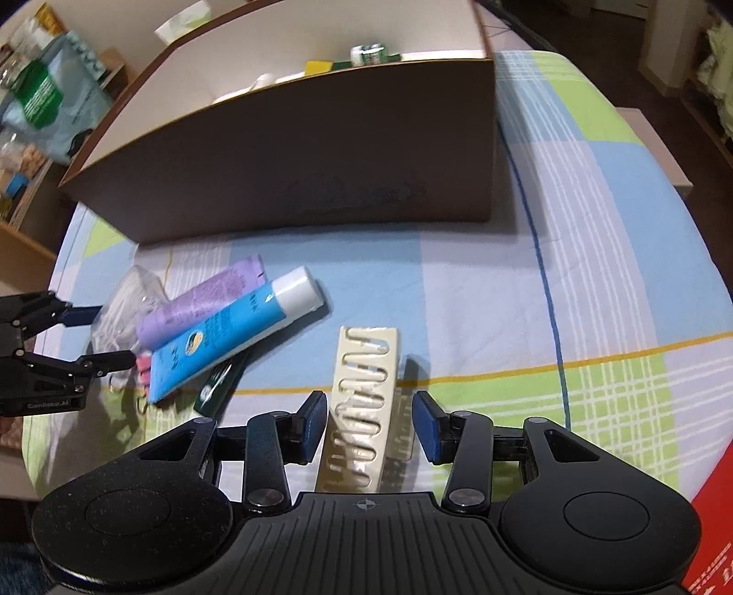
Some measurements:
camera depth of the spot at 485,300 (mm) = 189
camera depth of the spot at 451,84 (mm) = 114
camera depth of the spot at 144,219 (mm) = 246
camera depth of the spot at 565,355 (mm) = 166
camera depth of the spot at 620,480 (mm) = 52
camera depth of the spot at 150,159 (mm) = 173
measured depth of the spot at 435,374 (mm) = 183
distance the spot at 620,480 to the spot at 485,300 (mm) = 145
